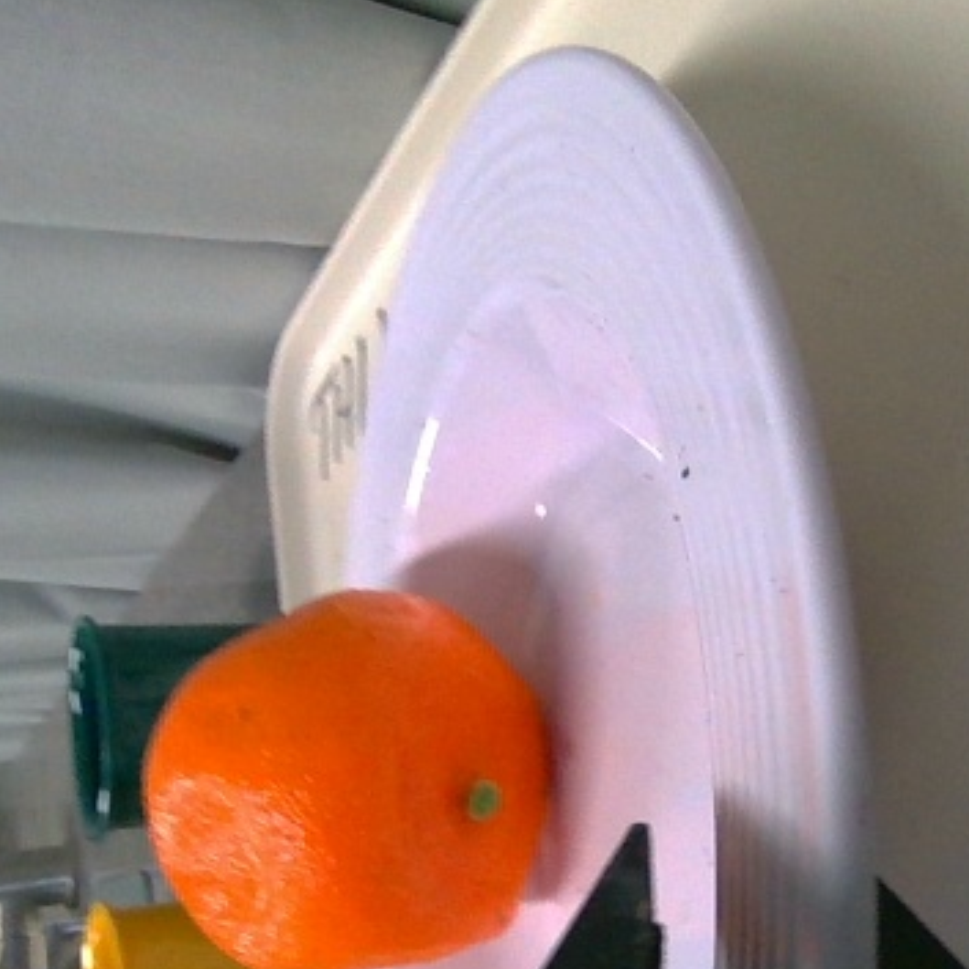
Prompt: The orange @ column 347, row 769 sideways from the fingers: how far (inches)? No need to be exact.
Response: left: 2 in

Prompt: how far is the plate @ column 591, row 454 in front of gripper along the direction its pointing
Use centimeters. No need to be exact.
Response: approx. 10 cm

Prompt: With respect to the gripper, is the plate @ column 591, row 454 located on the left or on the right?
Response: left

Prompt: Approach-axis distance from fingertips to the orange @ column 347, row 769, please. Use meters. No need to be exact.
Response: approx. 0.06 m

